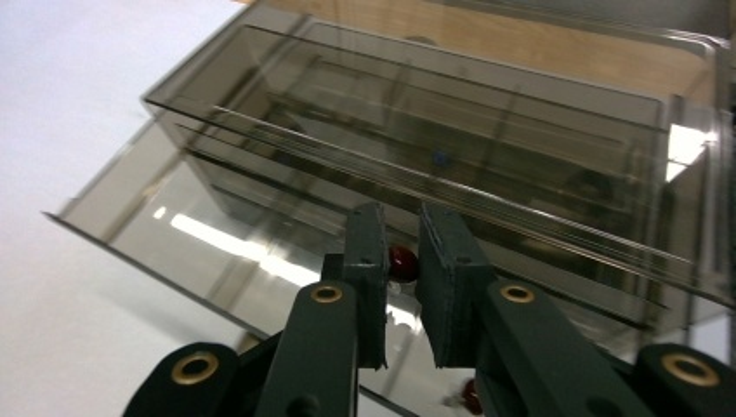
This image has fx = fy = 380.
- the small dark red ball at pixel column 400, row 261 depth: 0.09 m
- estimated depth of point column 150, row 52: 0.37 m
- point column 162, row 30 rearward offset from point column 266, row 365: 0.33 m
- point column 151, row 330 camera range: 0.22 m
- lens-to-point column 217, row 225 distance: 0.26 m
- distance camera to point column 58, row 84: 0.36 m
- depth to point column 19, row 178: 0.29 m
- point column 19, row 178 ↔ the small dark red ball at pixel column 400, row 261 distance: 0.35 m
